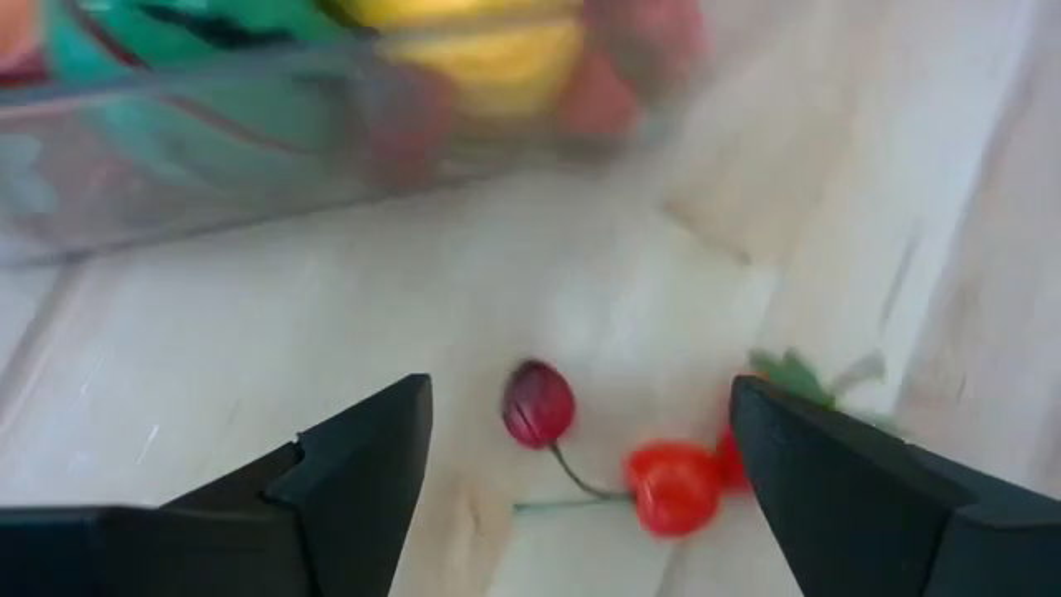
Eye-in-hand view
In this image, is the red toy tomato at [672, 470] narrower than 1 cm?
No

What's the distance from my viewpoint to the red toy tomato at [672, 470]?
Around 14 cm

